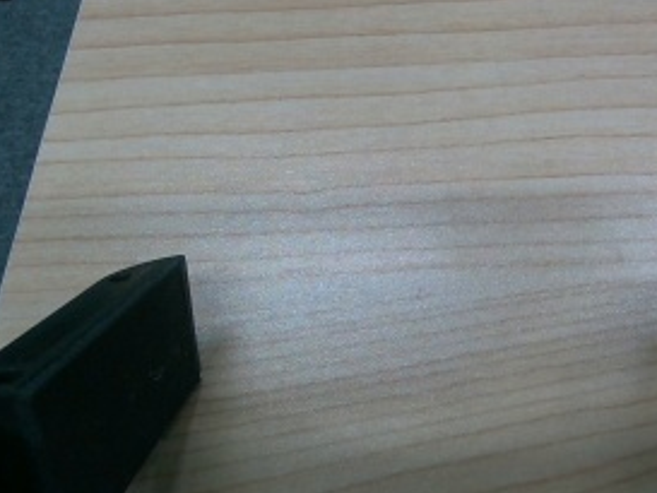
Between the spot at pixel (x=198, y=455) and the spot at pixel (x=342, y=126), the one closer to the camera is the spot at pixel (x=198, y=455).
The estimated depth of the spot at pixel (x=525, y=179) from the camera is 115 mm.
From the look of it, the spot at pixel (x=463, y=212) is 114 mm from the camera.
The distance between the lens and the spot at pixel (x=619, y=470) is 88 mm.
The camera sees the spot at pixel (x=217, y=417) at a depth of 104 mm.
From the look of it, the spot at pixel (x=203, y=436) is 102 mm from the camera.
The actual distance between the spot at pixel (x=525, y=179) and the spot at pixel (x=342, y=126) is close to 45 mm.
